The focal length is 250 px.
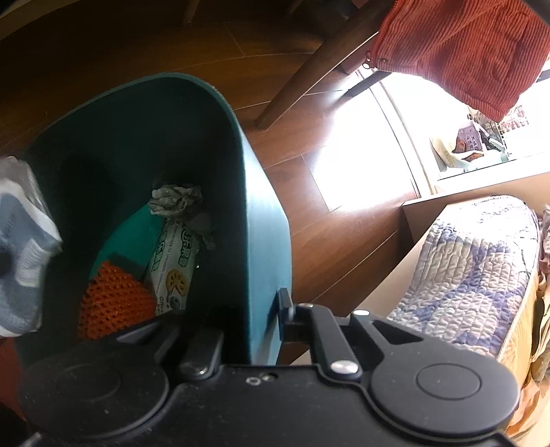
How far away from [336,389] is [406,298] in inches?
7.39

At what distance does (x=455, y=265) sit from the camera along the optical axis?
0.184 m

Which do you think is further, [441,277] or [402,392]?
[441,277]

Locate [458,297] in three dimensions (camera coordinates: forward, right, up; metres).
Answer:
(0.157, 0.157, -0.050)

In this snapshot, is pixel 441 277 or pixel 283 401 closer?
pixel 283 401

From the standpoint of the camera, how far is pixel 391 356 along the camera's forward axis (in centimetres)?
5.8

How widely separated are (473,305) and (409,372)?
151 millimetres

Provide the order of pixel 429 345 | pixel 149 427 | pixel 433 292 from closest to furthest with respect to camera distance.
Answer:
pixel 149 427 < pixel 429 345 < pixel 433 292

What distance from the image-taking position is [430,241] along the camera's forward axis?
22.0 cm

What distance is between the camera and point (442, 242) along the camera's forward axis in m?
0.208

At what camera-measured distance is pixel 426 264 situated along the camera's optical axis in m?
0.210

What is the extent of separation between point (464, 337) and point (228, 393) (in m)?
0.163

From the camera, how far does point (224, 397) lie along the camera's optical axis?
0.157 feet

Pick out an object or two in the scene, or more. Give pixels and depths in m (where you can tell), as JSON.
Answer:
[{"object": "white snack packet", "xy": [175, 264]}, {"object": "quilted blue-and-white cushion", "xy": [474, 267], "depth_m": 0.169}, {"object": "orange-red cloth", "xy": [464, 51]}]

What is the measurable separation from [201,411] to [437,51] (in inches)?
9.65

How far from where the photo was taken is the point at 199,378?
53 mm

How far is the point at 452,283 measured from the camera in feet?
0.576

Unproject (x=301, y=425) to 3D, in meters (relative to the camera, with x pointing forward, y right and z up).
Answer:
(0.039, 0.007, -0.038)
